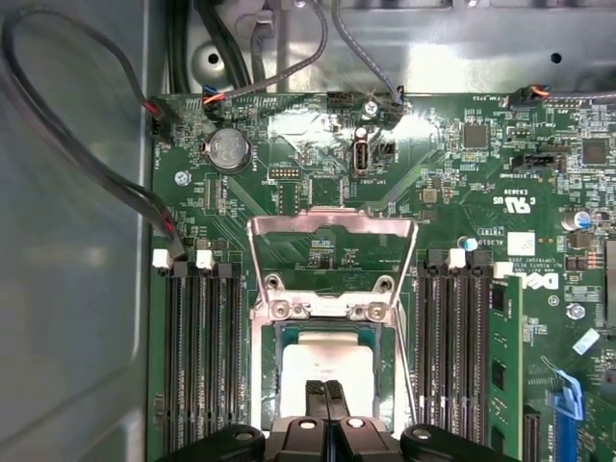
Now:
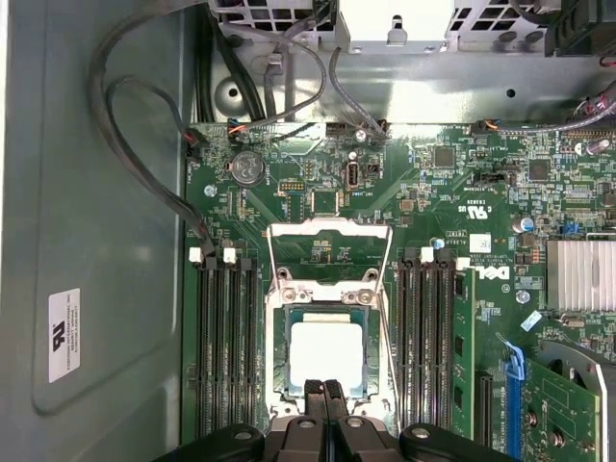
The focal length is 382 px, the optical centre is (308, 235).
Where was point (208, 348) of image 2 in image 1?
[180, 376]
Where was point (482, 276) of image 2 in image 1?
[524, 285]
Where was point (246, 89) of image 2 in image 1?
[229, 54]
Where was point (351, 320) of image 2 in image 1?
[359, 341]
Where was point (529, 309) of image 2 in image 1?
[584, 327]
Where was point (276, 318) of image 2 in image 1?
[265, 337]
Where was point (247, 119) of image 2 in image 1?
[229, 89]
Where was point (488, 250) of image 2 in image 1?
[531, 253]
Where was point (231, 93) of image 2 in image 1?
[211, 60]
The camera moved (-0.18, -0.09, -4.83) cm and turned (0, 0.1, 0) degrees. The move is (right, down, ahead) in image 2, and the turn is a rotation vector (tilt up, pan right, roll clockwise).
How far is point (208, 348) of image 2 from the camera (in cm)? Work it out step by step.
In image 1: (180, 376)
Lens distortion: small
With the camera's turn undone = (180, 376) rotated by (0, -0.1, 0) degrees = (179, 376)
Shift in x = 179 - 208 = -29 px
Pixels from centre = 179 - 308 = -129 px
Depth = (focal length * move right - pixels from centre * move ahead) / shift = (382 * (-0.18) - (-129) * (-4.83)) / (-29) = (-68.76 - 623.07) / (-29) = -691.83 / (-29) = 23.9 cm
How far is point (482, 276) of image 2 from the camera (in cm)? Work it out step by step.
In image 1: (524, 285)
Lens distortion: small
With the camera's turn undone = (524, 285) rotated by (0, -0.1, 0) degrees = (523, 285)
Shift in x = 523 - 482 = 41 px
Pixels from centre = 523 - 308 = 215 px
Depth = (focal length * move right - pixels from centre * move ahead) / shift = (382 * (-0.18) - 215 * (-4.83)) / 41 = (-68.76 - (-1038.45)) / 41 = 969.69 / 41 = 23.7 cm
